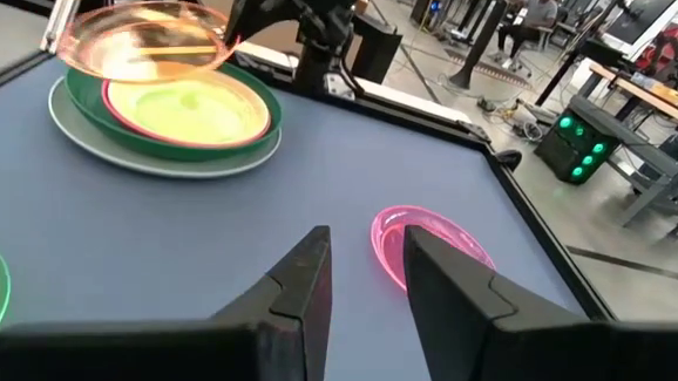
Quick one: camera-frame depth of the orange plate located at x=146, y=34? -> 33.9cm
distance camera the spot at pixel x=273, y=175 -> 45.4cm
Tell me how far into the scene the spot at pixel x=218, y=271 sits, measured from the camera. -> 32.2cm
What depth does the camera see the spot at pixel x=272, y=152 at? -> 46.6cm
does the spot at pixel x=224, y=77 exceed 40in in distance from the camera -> no
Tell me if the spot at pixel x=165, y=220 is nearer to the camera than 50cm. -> yes
